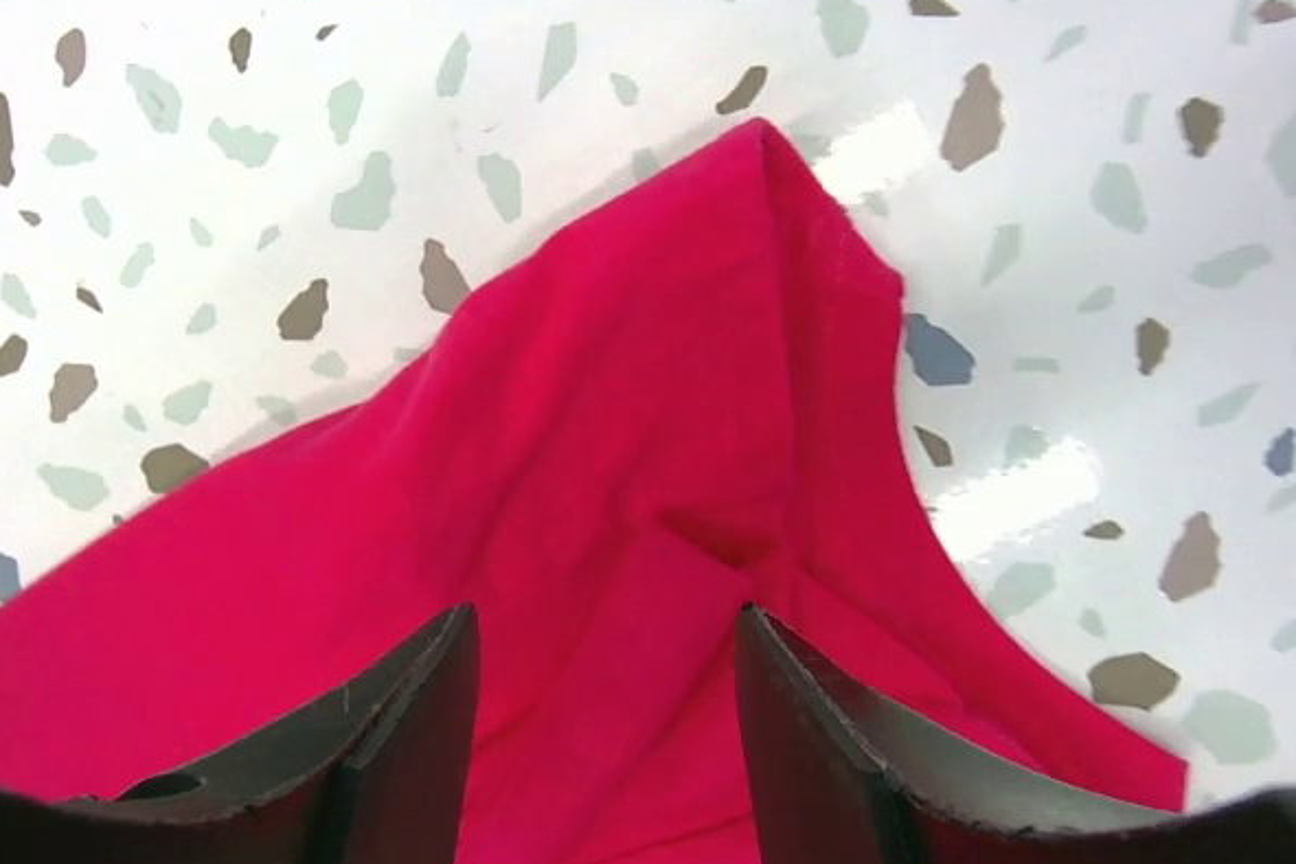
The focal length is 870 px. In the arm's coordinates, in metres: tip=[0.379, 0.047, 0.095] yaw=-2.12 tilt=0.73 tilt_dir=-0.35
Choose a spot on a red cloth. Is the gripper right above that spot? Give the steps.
Red cloth: pixel (641, 439)
Spot straight below the gripper: (650, 559)
Error right in the image ~ -0.001 m
Error up in the image ~ 0.029 m
Image right, in the arm's axes = (cos(yaw), sin(yaw)) = (cos(-2.12), sin(-2.12)) = (-0.522, -0.853)
Image up, in the arm's axes = (-sin(yaw), cos(yaw)) = (0.853, -0.522)
Move = error right * image right + error up * image up = -0.001 * (-0.522, -0.853) + 0.029 * (0.853, -0.522) = (0.025, -0.014) m
New position = tip + move = (0.379, 0.047) + (0.025, -0.014) = (0.404, 0.033) m
Distance to move = sqrt(0.025**2 + (-0.014)**2) = 0.029 m
Lined up (within 0.02 m)? 0.029 >= 0.02, so no
